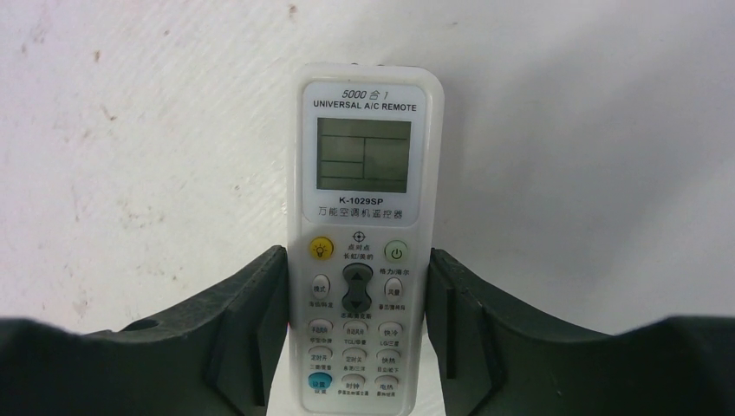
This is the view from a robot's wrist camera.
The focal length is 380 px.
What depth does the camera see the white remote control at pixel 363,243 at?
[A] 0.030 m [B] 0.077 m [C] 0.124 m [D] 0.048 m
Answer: C
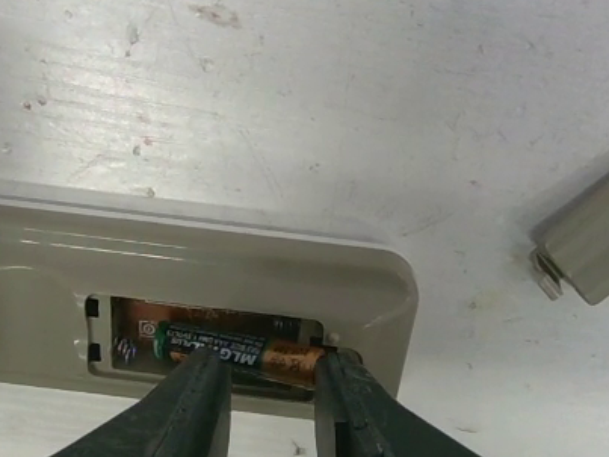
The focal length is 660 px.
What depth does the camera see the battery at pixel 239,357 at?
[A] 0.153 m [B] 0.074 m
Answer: A
